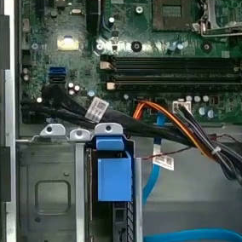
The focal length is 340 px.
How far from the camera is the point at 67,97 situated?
290 millimetres

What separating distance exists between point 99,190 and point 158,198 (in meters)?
0.181

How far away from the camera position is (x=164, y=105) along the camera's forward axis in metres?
0.346

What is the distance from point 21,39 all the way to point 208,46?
0.643 feet

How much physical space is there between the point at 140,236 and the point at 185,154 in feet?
0.580

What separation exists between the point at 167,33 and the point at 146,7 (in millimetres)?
35

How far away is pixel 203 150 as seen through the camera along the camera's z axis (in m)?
0.307

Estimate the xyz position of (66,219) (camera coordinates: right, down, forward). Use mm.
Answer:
(-58, 105, 351)

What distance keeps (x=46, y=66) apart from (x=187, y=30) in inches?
6.02

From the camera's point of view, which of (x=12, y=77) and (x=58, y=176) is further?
(x=58, y=176)

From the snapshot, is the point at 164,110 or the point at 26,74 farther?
the point at 26,74

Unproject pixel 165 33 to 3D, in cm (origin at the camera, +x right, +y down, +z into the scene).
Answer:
(4.7, -9.2, 36.8)

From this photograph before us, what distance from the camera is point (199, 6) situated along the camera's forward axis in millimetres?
374

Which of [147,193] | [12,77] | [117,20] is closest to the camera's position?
[12,77]

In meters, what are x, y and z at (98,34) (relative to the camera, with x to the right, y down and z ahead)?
(-0.024, -0.090, 0.358)

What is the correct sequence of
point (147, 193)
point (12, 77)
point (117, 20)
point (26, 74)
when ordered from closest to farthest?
1. point (12, 77)
2. point (147, 193)
3. point (26, 74)
4. point (117, 20)

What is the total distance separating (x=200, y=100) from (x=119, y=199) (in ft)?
0.621

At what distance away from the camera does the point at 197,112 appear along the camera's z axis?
0.361 m

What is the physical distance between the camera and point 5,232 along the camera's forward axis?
7.31 inches

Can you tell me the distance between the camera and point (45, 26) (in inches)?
13.74

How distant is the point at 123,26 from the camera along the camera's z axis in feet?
1.189

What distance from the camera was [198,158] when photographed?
381 mm

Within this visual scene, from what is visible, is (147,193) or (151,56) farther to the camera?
(151,56)
